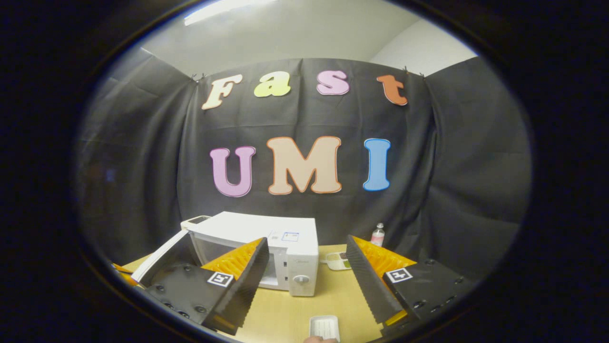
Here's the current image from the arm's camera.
(1) which is nearer, the microwave at pixel (x=280, y=238) or the small bottle at pixel (x=377, y=234)
Solution: The microwave.
(2) What depth would a depth sensor at the camera report for the divided dish at pixel (x=337, y=260)?
Solution: 23.2in.
(3) Not the pixel distance, the real one: how far is the divided dish at pixel (x=337, y=260) from the microwave at pixel (x=280, y=238)?
Solution: 14.9in.
(4) What is the depth value of the surface at (x=356, y=79)?
Solution: 27.2in.
(5) Please compute the straight-line distance between the small bottle at pixel (x=377, y=234) and the surface at (x=348, y=153).
Solution: 18.5in.
(6) The surface at (x=211, y=191) is how far from the camera?
Solution: 30.5in.
(7) Order the surface at (x=204, y=104) and the surface at (x=292, y=255) by distance to the camera: which is closest?
Solution: The surface at (x=292, y=255).
(8) Please determine how far apart the surface at (x=264, y=134) and the surface at (x=356, y=79) are.
Solution: 25.5in.
